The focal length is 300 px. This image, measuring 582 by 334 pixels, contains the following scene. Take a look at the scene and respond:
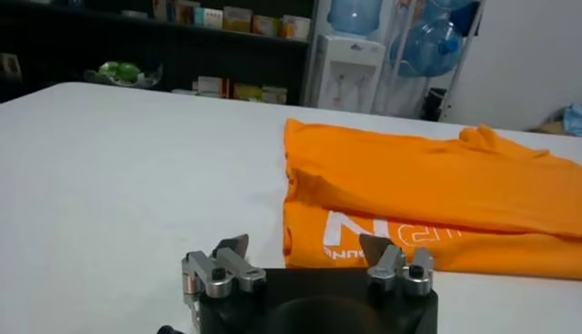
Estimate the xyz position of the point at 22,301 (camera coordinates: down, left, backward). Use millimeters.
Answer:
(79, 162, -177)

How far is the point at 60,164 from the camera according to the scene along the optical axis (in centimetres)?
31.4

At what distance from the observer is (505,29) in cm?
179.6

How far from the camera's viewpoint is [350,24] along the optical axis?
4.866 feet

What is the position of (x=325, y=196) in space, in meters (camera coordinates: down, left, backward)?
(0.027, -0.031, -0.299)

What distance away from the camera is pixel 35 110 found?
43.0cm

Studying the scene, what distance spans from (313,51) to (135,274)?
1.66m

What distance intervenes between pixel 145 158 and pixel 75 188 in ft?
0.27

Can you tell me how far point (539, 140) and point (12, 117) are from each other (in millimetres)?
933

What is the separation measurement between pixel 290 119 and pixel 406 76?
5.376 feet

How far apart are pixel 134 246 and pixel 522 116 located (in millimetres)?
2573

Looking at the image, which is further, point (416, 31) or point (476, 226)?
point (416, 31)

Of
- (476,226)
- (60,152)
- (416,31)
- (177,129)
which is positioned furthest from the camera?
(416,31)

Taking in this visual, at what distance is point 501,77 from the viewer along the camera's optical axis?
193.9cm

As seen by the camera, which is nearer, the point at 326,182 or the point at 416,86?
the point at 326,182

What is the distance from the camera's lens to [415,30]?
5.003ft

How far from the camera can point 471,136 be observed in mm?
543

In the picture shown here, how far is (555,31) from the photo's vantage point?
1.81 meters

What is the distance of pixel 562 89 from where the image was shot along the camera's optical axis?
2001 millimetres

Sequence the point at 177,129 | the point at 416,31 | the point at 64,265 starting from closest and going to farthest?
the point at 64,265
the point at 177,129
the point at 416,31

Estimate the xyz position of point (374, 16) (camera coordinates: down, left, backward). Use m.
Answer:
(-0.765, -0.401, -1.481)

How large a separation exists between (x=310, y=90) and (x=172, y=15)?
0.85 metres

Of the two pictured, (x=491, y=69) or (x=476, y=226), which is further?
(x=491, y=69)
